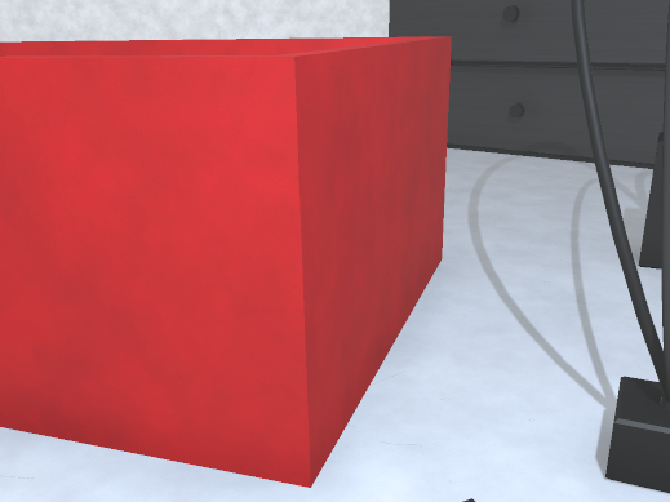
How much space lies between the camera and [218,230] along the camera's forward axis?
330 mm

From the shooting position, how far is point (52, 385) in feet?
1.306

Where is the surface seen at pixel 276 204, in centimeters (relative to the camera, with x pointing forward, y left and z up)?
(31.6, 2.7, 2.1)

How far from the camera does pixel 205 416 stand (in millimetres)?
368

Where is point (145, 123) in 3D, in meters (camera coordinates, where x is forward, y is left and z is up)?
(0.325, 0.089, 0.060)

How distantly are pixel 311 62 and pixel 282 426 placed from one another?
182 millimetres

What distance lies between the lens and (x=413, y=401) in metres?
0.444

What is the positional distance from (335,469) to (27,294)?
0.651 feet

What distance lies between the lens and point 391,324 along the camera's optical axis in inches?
20.33

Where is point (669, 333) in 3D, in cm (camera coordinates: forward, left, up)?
(34.0, -16.8, -4.2)

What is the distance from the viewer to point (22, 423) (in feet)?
1.367

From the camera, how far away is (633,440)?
349 mm

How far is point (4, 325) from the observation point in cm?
39.5

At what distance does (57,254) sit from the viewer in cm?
36.6
